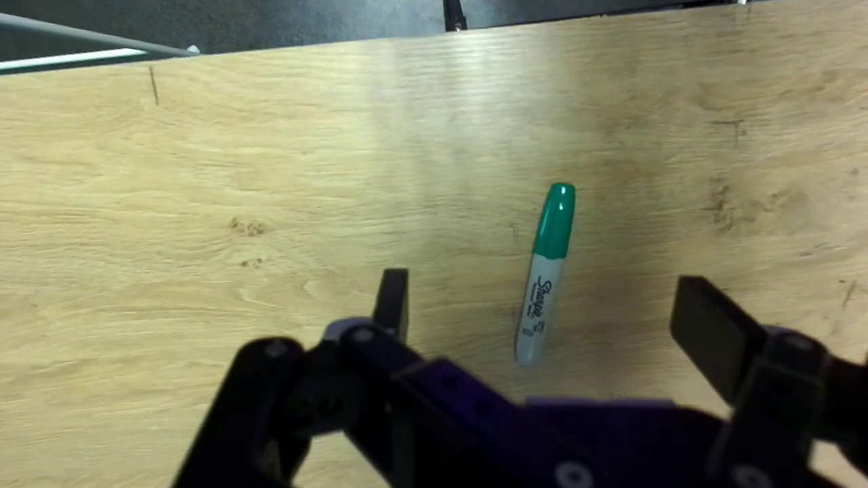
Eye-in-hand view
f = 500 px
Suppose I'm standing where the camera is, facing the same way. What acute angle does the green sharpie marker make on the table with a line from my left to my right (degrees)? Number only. 82
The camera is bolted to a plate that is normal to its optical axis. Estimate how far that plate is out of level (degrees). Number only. 15
